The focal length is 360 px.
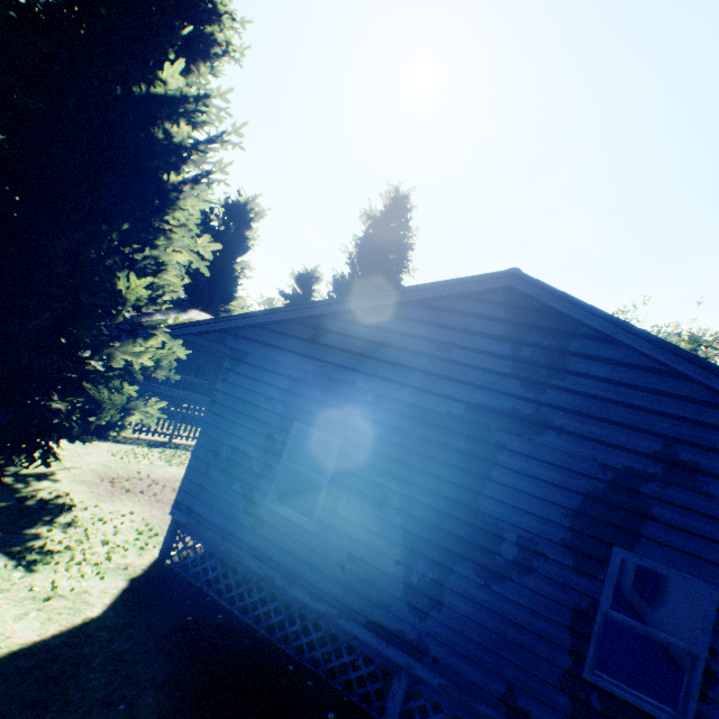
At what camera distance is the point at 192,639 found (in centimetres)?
546

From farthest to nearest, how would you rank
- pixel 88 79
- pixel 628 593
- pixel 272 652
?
pixel 628 593 > pixel 88 79 > pixel 272 652

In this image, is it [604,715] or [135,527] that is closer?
[604,715]

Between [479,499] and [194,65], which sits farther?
[194,65]

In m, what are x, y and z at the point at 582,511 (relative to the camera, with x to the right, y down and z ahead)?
(2.92, 1.99, 4.71)

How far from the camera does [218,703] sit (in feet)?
15.1

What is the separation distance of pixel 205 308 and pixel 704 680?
1511 inches

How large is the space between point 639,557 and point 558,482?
1.15 m

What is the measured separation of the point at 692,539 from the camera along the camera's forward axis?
4.25m

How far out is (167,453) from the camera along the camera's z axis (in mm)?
13664

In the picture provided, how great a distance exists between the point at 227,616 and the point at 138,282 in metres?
6.29

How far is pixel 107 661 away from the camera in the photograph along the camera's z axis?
15.4 feet

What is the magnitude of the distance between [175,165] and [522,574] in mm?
10864

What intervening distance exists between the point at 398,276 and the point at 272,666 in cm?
3314

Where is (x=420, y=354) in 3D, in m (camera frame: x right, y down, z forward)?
(1.02, -0.08, 6.00)

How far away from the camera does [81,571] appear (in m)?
6.08

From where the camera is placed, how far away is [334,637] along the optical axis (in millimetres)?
6465

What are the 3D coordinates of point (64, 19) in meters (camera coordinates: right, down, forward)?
(-6.21, -7.15, 7.57)

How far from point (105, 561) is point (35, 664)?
7.66ft

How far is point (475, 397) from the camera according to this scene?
18.1 ft

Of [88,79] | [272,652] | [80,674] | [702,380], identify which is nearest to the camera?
[702,380]

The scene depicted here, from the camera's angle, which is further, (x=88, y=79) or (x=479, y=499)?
(x=88, y=79)

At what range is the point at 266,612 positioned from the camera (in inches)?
260
